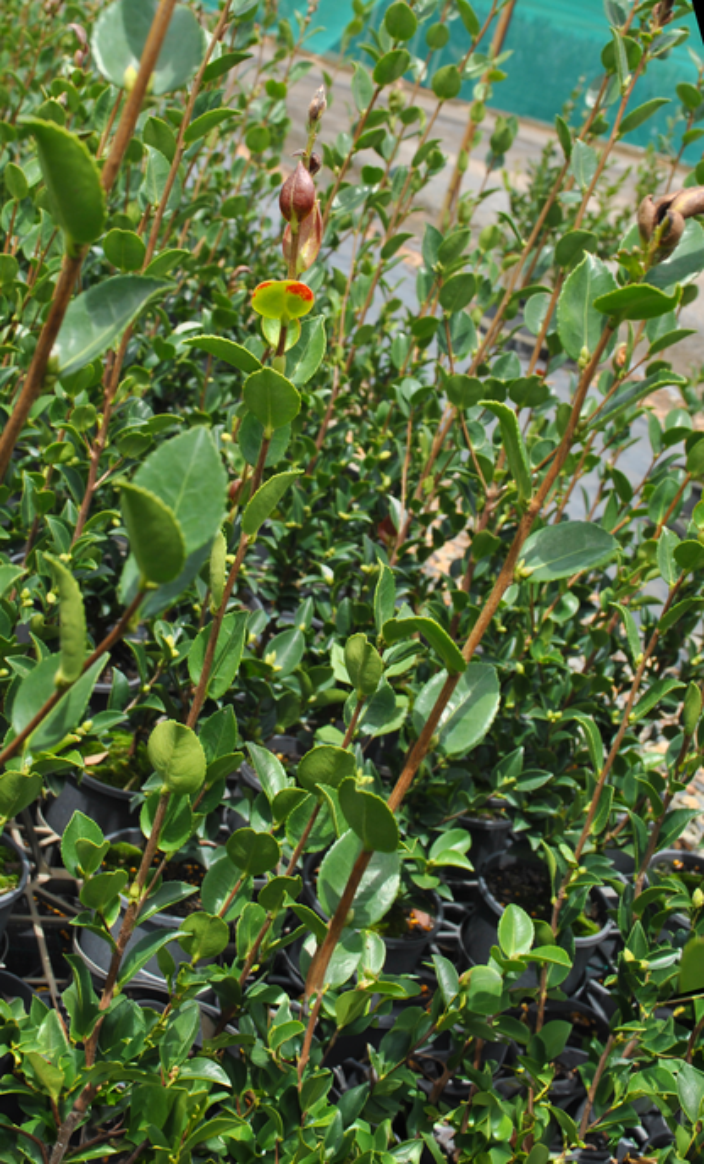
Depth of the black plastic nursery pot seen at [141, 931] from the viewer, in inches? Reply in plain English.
The black plastic nursery pot seen at [141, 931] appears at a camera distance of 44.1 inches.
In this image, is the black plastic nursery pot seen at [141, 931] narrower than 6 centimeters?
No.
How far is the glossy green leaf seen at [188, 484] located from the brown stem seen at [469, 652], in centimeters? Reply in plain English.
The glossy green leaf seen at [188, 484] and the brown stem seen at [469, 652] sit about 23.7 centimeters from each other.
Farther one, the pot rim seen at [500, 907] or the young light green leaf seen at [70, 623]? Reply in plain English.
Ranking the pot rim seen at [500, 907] and the young light green leaf seen at [70, 623] by depth, the farther comes out as the pot rim.
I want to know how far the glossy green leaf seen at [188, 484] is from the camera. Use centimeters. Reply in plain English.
The range from the camera to the glossy green leaf seen at [188, 484] is 48.5 centimeters.
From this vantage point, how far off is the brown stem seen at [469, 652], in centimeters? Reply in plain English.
The depth of the brown stem seen at [469, 652] is 67.0 centimeters.
